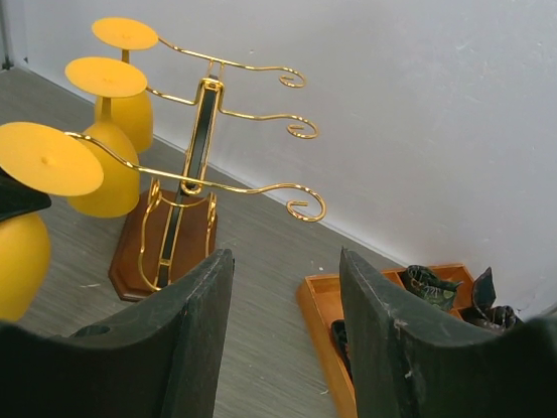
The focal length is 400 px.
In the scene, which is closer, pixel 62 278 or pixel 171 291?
pixel 171 291

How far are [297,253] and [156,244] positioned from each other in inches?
9.35

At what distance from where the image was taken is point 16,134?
0.936 feet

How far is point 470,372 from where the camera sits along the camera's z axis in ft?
0.154

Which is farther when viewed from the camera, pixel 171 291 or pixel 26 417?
pixel 171 291

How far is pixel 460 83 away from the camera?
563 mm

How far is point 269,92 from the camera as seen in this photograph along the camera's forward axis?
673 mm

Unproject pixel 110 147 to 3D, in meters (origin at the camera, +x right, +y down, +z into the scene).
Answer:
(-0.181, -0.066, 0.430)

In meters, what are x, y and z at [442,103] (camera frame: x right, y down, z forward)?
(0.248, -0.160, 0.588)

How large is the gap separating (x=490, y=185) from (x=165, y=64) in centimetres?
59.4

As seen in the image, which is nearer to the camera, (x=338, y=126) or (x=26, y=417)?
(x=26, y=417)

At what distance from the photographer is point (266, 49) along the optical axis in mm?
634

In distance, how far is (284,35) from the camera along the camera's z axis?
2.008 feet

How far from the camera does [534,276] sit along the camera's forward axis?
70.2cm

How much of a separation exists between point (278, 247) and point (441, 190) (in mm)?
296

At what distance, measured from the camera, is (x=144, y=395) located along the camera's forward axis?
6.2 cm

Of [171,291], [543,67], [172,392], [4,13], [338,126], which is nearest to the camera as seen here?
[172,392]

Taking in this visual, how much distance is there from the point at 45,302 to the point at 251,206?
1.173 feet

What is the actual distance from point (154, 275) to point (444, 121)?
1.597ft

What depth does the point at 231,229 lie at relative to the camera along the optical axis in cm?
67.8

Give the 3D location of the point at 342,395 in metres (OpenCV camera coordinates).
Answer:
(0.083, 0.239, 0.502)

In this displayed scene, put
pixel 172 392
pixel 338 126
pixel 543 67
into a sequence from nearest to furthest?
pixel 172 392
pixel 543 67
pixel 338 126

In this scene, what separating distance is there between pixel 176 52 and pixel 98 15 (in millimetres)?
156
